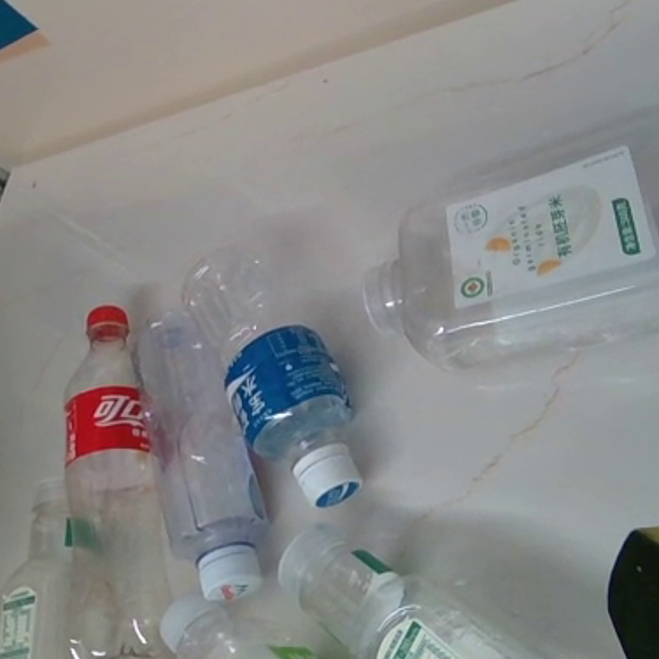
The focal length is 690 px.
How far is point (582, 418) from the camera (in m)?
0.32
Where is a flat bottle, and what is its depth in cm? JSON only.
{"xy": [552, 240], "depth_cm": 30.7}
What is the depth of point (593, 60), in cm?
39.1
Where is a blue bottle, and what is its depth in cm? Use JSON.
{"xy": [286, 391], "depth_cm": 35.5}
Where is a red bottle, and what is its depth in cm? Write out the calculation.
Location: (106, 414)
Opposite edges: (110, 305), (121, 657)
Span in pixels = √((121 - 110)² + (657 - 305)²) = 352 px
Physical span ≈ 23.6 cm
Depth = focal length · physical span / span in pixels = 690 · 23.6 / 352 = 46.3 cm
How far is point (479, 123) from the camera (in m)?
0.42
